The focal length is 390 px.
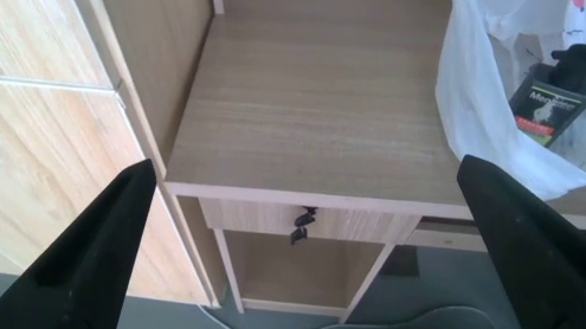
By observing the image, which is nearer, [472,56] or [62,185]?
[472,56]

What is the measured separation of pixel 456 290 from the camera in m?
1.119

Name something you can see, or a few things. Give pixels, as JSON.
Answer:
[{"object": "bag", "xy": [506, 86]}]

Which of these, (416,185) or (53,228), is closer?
(416,185)

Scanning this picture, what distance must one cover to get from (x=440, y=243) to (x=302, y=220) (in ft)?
0.711

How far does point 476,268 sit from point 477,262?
22mm

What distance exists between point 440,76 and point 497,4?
17.1cm

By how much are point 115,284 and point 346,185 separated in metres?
0.373

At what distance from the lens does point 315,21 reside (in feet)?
2.099

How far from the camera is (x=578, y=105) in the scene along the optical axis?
43.3 centimetres

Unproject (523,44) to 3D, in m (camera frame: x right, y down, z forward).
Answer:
(0.331, -0.173, 0.609)

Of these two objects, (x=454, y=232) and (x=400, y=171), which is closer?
(x=400, y=171)

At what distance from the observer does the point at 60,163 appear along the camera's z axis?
48.9 cm

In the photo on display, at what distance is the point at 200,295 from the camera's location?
90.3 centimetres

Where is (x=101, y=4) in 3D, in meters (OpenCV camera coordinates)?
(-0.157, -0.130, 0.322)

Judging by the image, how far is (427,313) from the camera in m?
1.077

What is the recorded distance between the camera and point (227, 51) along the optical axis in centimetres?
58.5

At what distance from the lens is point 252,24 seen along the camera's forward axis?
627 mm
